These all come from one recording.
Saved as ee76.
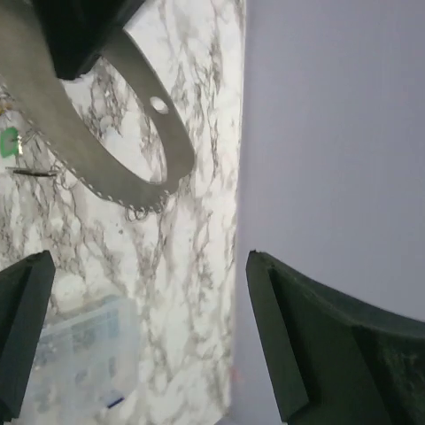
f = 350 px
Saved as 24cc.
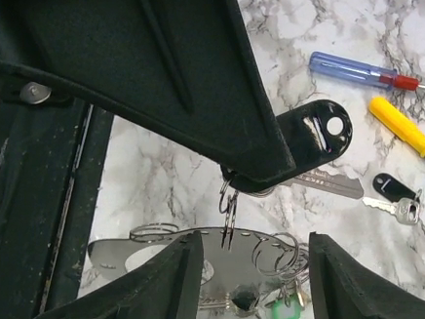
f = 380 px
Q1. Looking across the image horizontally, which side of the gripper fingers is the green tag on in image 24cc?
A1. right

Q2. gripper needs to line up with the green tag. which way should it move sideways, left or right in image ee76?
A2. left

